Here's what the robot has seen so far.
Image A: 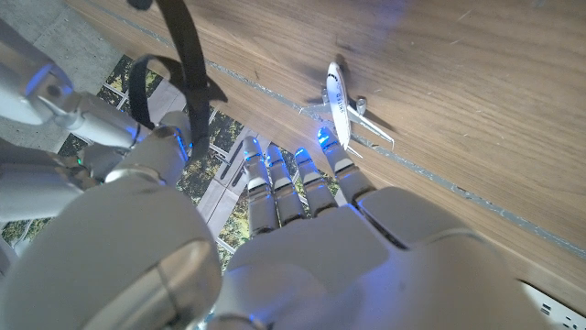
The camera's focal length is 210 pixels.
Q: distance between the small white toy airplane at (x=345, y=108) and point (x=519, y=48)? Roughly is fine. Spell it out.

twelve centimetres

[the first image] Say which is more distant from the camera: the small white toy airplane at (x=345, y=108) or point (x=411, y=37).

the small white toy airplane at (x=345, y=108)

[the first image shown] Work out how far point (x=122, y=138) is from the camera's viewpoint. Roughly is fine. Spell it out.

twelve centimetres

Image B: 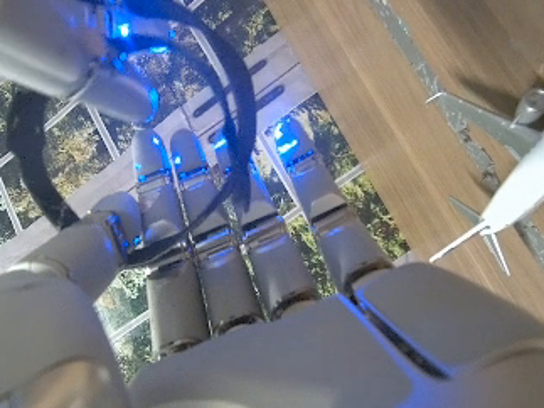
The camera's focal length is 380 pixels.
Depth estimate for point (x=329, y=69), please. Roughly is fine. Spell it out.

forty-three centimetres

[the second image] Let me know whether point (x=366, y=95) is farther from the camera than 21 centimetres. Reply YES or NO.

YES

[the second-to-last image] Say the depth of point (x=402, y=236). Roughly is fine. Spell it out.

six centimetres

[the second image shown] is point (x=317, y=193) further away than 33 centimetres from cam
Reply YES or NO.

NO

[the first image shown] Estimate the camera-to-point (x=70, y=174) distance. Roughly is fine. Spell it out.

twelve centimetres

